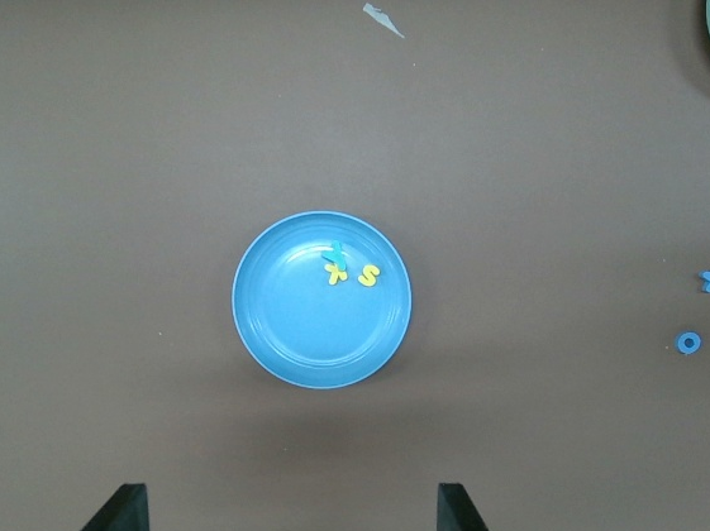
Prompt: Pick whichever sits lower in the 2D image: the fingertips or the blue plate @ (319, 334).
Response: the fingertips

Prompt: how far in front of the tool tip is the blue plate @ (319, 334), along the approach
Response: 39.8 centimetres

